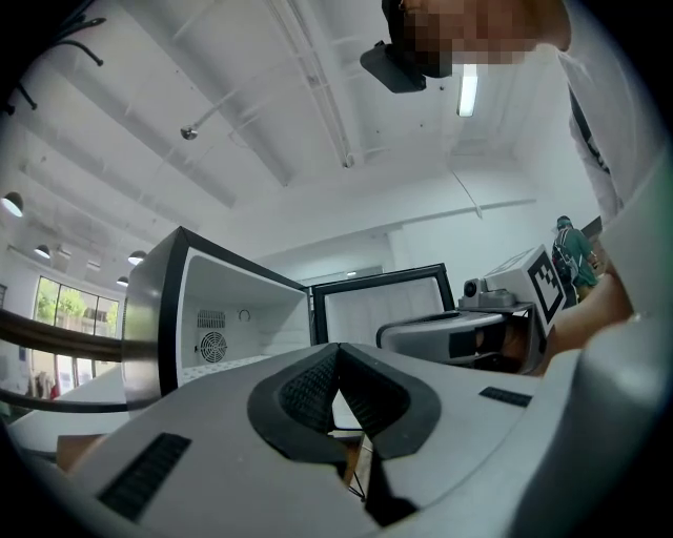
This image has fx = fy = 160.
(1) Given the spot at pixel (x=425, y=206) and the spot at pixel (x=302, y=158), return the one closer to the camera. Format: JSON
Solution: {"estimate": "spot at pixel (x=425, y=206)"}
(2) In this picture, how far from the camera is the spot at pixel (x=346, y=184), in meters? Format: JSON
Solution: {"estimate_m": 2.81}
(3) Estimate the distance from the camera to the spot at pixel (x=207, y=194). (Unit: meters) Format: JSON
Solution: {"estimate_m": 2.93}
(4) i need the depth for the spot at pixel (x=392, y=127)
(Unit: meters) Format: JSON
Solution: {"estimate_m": 2.22}
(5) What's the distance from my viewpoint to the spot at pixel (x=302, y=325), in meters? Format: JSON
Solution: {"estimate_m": 0.52}
